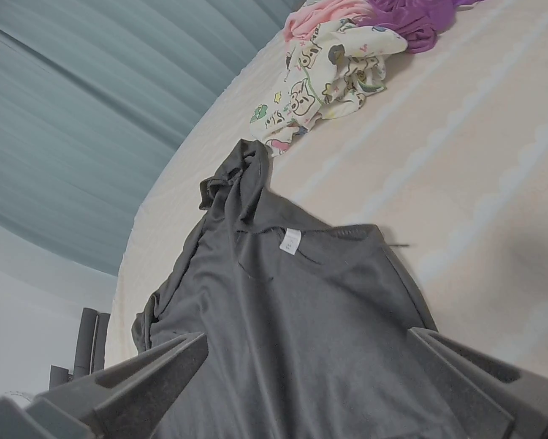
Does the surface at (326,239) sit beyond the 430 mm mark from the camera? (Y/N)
N
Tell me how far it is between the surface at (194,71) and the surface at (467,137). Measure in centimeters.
~159.1 cm
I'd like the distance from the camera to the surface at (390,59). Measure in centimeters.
~24.5 cm
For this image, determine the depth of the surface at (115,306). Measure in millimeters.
~844 mm
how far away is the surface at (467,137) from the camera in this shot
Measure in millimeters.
~135 mm
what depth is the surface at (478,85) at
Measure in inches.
~5.4 in
